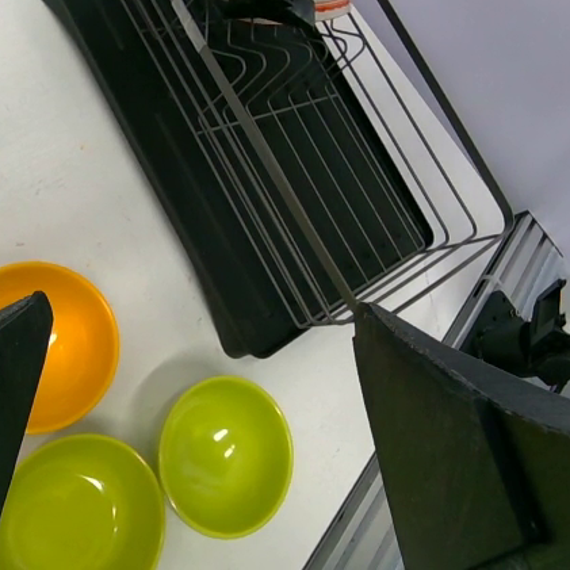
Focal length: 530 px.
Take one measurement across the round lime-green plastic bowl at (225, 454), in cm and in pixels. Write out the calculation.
Actual size ≈ 11.0 cm
Edge pixels: (226, 377), (226, 538)
Size in pixels = 538 − 377 = 161 px
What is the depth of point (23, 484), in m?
0.35
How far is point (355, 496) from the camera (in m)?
0.49
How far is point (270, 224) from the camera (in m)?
0.50
